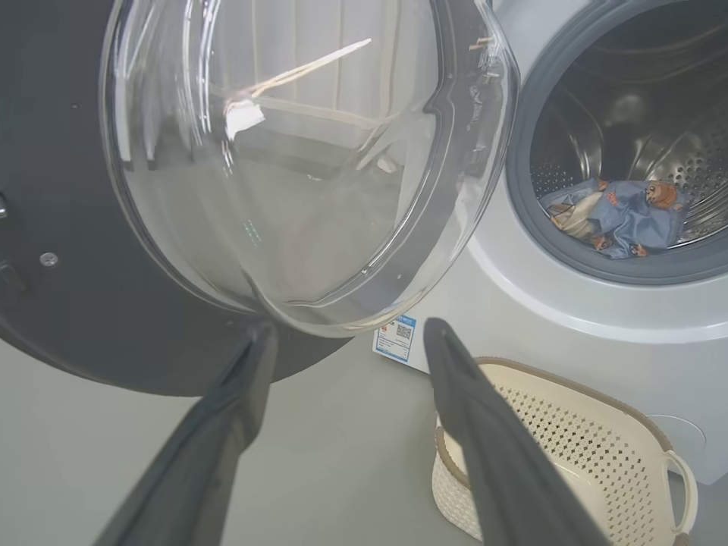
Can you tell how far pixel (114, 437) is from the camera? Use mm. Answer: 530 millimeters
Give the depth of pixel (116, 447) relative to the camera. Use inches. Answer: 20.4 inches
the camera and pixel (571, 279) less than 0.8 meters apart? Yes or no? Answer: Yes
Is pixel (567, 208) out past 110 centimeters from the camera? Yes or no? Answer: No
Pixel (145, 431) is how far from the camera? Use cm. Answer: 54.3 centimeters
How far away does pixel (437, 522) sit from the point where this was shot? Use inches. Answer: 19.0 inches
